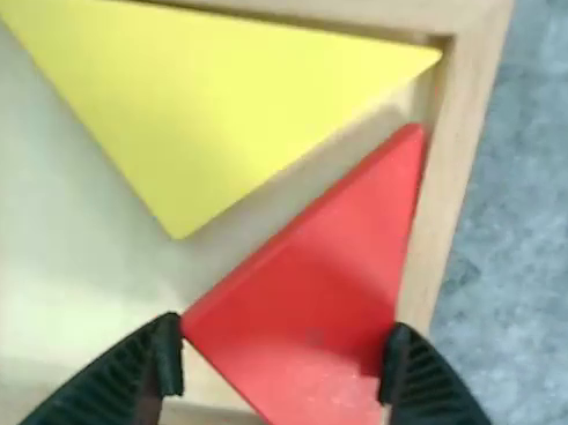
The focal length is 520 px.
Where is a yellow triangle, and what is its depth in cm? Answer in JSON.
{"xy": [201, 102], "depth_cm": 11.1}
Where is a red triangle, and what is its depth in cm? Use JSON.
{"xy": [294, 327], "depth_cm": 11.3}
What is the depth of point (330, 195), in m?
0.111
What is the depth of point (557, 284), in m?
0.126
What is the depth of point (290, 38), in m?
0.106
